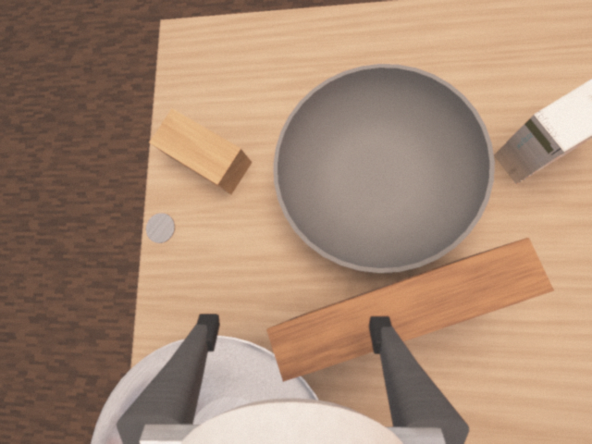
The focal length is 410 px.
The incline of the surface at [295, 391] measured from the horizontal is 44 deg.
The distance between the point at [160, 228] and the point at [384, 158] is 19.5 centimetres.
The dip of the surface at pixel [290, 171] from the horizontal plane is 61 deg.
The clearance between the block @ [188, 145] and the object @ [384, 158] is 3.2 centimetres.
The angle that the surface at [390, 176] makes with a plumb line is 90 deg.
